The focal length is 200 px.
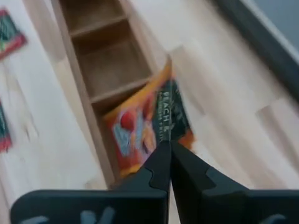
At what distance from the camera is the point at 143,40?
202mm

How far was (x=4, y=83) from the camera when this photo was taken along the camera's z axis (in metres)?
0.246

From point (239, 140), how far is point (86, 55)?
200mm

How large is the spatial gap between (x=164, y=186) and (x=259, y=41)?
24.3 centimetres

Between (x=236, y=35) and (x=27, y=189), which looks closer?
(x=27, y=189)

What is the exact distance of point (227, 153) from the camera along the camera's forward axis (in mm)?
214

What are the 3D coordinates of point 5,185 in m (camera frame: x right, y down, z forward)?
(-0.151, 0.077, 0.210)

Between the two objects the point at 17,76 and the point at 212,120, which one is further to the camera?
the point at 17,76

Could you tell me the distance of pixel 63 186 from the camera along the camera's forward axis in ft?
0.682

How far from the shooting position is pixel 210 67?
9.65 inches

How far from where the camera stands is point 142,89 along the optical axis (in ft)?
0.622

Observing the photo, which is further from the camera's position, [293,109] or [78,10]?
[78,10]

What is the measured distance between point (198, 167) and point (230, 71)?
0.199m

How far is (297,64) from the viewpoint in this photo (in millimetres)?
222

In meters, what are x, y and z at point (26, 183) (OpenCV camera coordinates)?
(-0.129, 0.075, 0.209)

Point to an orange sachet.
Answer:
(148, 124)

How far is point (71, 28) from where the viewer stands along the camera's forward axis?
25.3 cm

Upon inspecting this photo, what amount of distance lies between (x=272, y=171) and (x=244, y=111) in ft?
0.223
